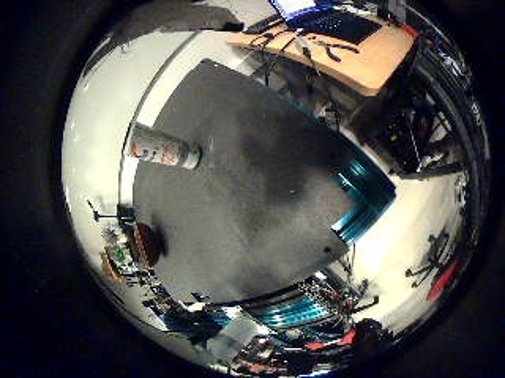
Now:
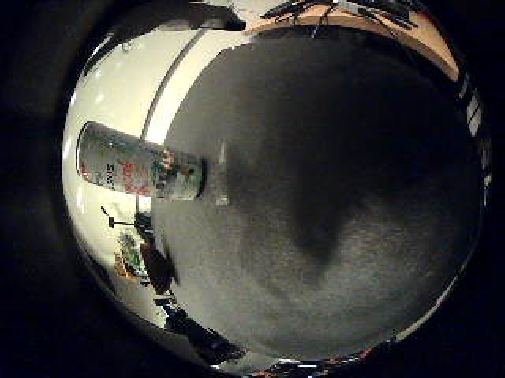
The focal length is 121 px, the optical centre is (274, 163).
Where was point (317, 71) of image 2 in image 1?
[255, 108]
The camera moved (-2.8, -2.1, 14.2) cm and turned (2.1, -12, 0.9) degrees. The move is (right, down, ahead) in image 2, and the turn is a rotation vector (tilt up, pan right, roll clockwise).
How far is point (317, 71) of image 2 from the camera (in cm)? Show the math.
Same point in image 1: (255, 108)
Lens distortion: too large to triangulate
Depth ≈ 8.0 cm
